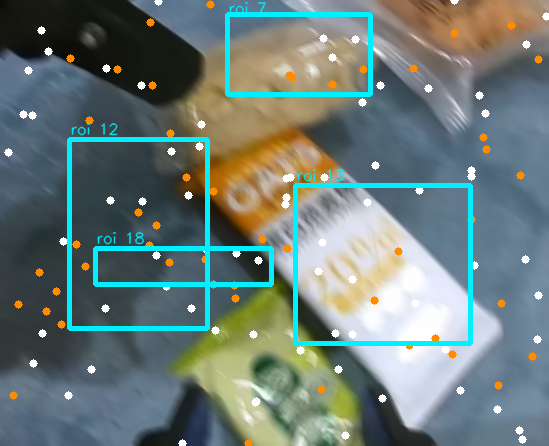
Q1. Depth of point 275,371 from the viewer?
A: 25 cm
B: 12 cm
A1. B: 12 cm

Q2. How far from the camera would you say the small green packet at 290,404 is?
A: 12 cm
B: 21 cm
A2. A: 12 cm

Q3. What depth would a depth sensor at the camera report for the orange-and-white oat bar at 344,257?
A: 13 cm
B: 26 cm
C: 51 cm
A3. A: 13 cm

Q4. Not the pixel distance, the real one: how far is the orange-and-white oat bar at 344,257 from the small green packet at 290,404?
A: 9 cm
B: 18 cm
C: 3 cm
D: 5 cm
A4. D: 5 cm

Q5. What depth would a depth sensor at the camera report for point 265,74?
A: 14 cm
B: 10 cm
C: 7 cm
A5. A: 14 cm

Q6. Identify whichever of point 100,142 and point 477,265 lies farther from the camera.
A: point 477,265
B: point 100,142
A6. B: point 100,142

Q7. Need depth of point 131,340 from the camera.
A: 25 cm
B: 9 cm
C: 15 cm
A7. C: 15 cm

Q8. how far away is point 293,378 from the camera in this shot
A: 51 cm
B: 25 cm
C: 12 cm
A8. C: 12 cm

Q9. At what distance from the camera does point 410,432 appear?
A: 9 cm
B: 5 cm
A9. A: 9 cm

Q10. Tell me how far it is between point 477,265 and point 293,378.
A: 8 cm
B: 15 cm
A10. A: 8 cm

